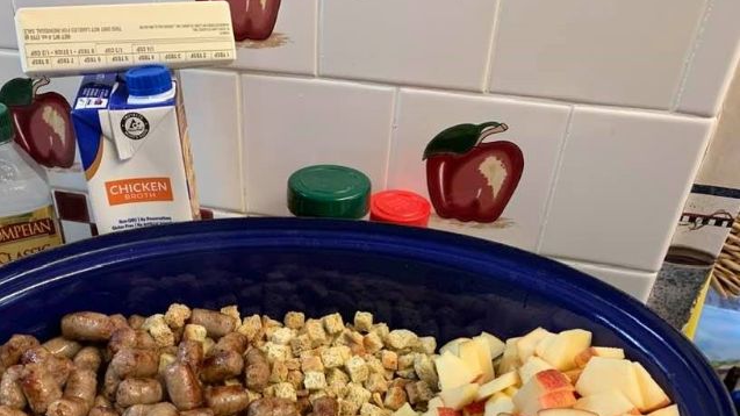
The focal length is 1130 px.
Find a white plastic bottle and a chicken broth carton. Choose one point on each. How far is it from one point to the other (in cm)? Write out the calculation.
White plastic bottle: pixel (4, 191), depth ≈ 72.4 cm
Chicken broth carton: pixel (135, 149), depth ≈ 66.1 cm
Gap in the image plane ≈ 9.5 cm
Depth gap = 72.4 - 66.1 = 6.3 cm
Distance = sqrt(gap in the image plane^2 + depth gap^2) = sqrt(9.5^2 + 6.3^2) = 11.4 cm
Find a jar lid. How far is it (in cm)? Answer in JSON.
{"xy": [329, 192], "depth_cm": 70.3}
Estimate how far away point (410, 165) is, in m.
0.722
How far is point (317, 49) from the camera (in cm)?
69.3
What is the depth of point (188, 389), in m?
0.667
